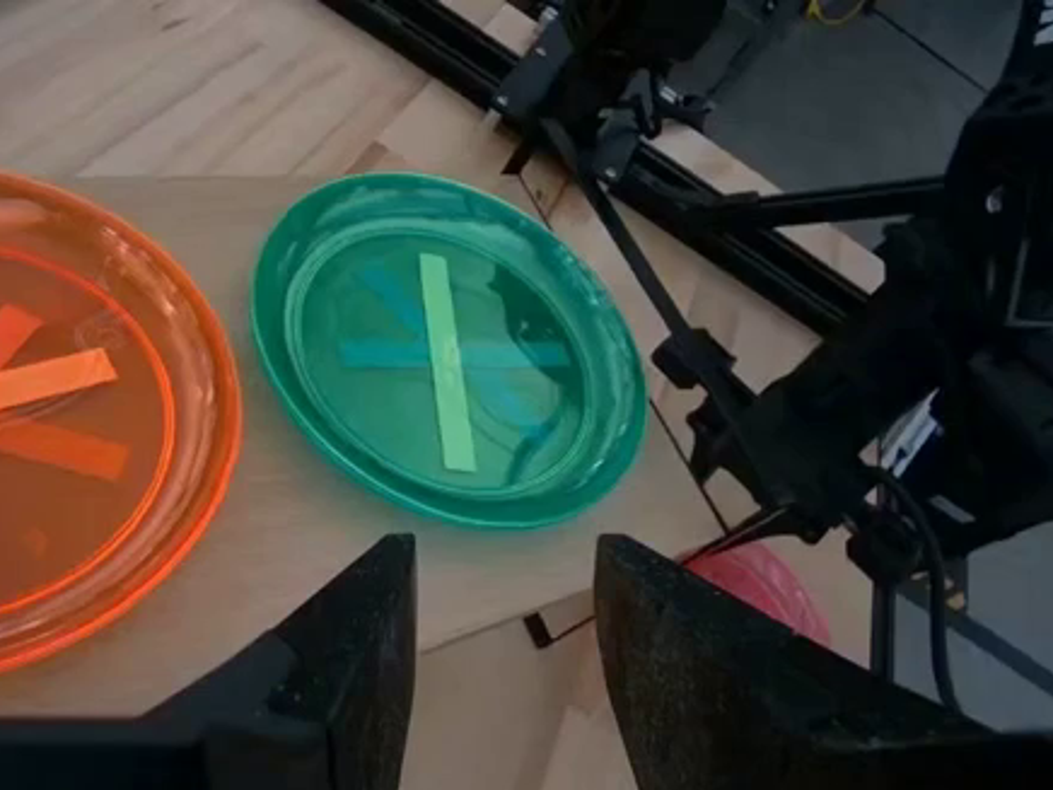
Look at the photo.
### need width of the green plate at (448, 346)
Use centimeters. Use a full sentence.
The width across the green plate at (448, 346) works out to 15.3 cm.

